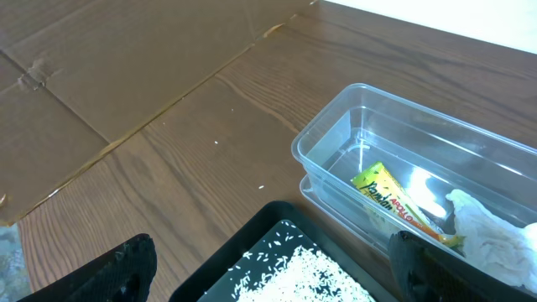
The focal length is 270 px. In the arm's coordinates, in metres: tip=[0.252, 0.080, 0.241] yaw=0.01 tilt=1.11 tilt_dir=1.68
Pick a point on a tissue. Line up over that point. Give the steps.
Tissue: at (500, 244)
Spot straight below the gripper: below the picture
Gap right in the picture ≈ 0.191 m
Gap up in the picture ≈ 0.059 m
Picture right, in the arm's axes = (cos(yaw), sin(yaw)) = (cos(0.01), sin(0.01)) = (1.000, 0.010)
Picture up, in the arm's axes = (-sin(yaw), cos(yaw)) = (-0.010, 1.000)
Move = gap right · picture right + gap up · picture up = 0.191 · (1.000, 0.010) + 0.059 · (-0.010, 1.000) = (0.190, 0.061) m
New position = tip + move = (0.252, 0.080) + (0.190, 0.061) = (0.442, 0.141) m
Length of the move = √(0.190² + 0.061²) = 0.200 m
Lined up to begin with (within 0.02 m)? 0.200 ≥ 0.02, so no
